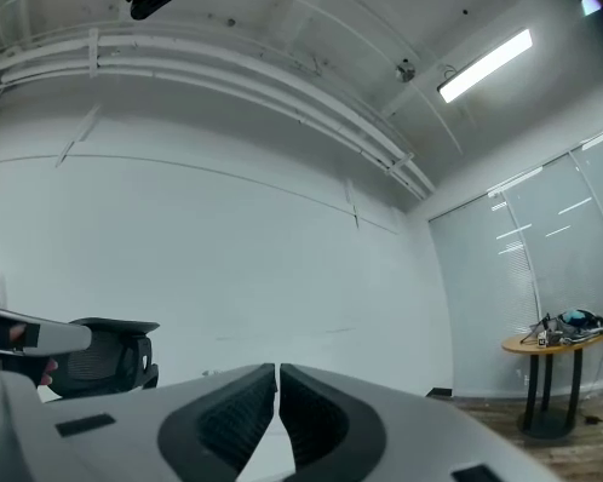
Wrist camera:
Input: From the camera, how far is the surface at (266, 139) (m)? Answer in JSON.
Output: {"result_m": 1.704}
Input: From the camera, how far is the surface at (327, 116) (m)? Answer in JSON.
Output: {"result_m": 1.520}
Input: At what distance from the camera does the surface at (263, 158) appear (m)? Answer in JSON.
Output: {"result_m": 1.556}
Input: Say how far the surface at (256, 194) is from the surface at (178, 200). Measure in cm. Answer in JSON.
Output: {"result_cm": 54.2}
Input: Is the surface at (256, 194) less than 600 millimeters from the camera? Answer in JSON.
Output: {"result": false}
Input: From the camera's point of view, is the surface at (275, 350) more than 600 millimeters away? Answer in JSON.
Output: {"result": true}
